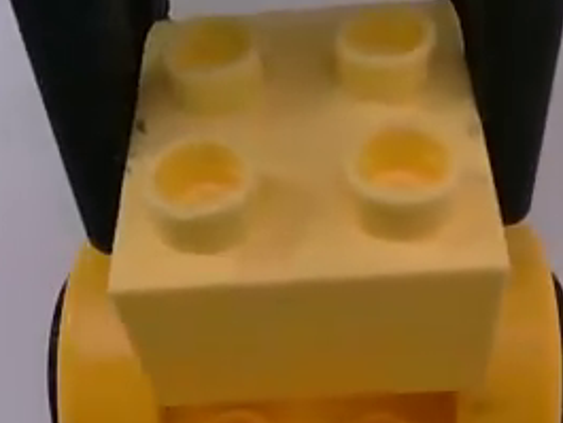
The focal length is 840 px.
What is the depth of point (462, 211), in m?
0.070
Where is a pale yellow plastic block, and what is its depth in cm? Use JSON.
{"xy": [313, 251], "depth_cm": 6.9}
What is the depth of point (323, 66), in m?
0.080
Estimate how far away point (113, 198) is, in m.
0.080
